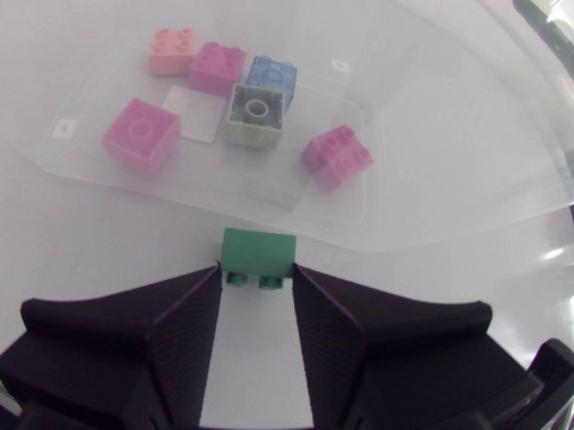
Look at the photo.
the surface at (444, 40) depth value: 14.5 in
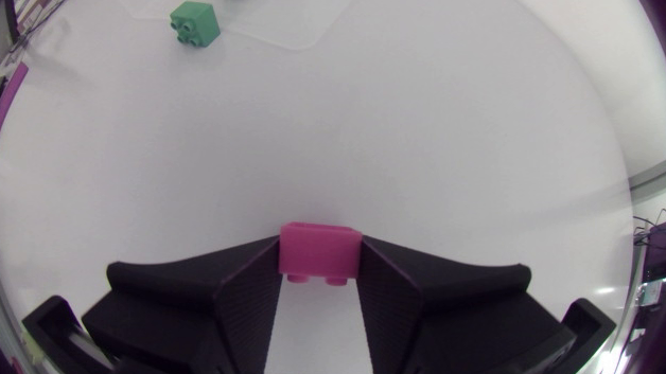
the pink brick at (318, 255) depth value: 3.6 in
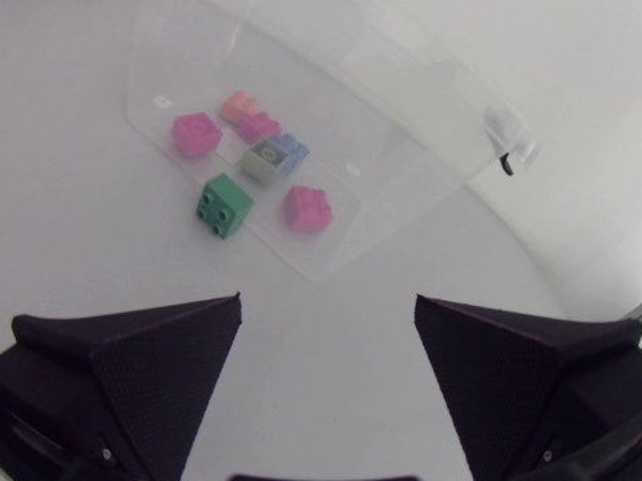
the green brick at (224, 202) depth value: 7.8 in
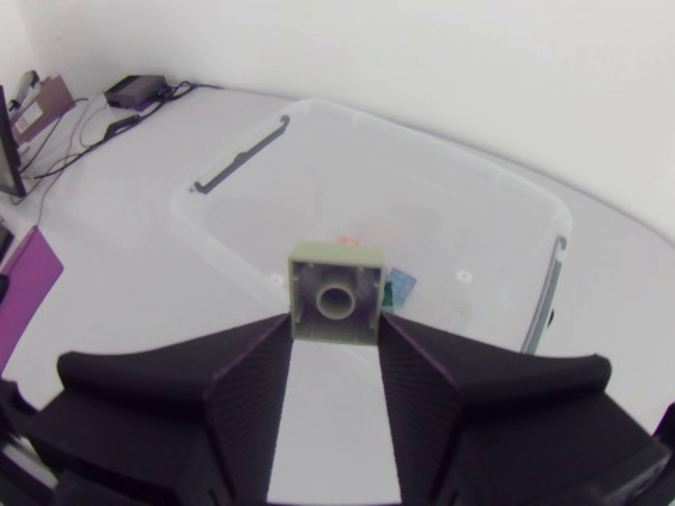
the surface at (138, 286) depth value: 15.5 in
